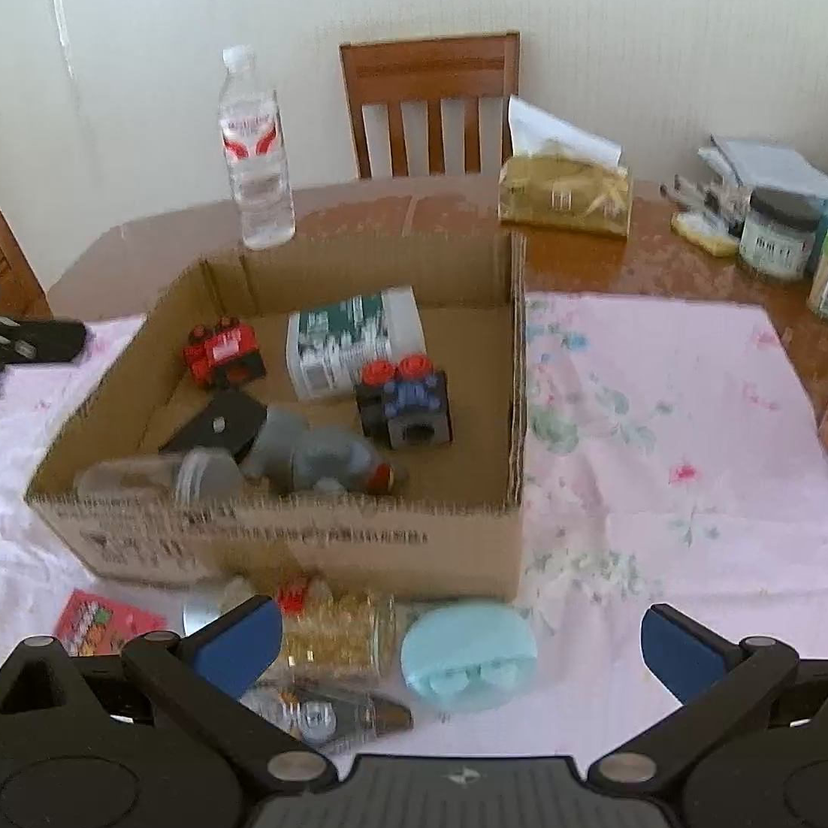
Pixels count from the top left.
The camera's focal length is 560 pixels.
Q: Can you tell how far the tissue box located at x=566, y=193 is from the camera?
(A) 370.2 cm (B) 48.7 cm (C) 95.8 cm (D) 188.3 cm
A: B
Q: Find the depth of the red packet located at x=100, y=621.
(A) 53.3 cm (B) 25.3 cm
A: B
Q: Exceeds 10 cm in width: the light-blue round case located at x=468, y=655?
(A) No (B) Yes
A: A
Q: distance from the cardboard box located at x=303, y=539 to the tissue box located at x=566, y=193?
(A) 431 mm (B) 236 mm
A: A
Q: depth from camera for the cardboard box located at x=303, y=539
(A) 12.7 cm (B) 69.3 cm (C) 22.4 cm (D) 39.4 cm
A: C
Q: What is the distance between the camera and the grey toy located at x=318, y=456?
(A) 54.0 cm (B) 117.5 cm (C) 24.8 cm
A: C
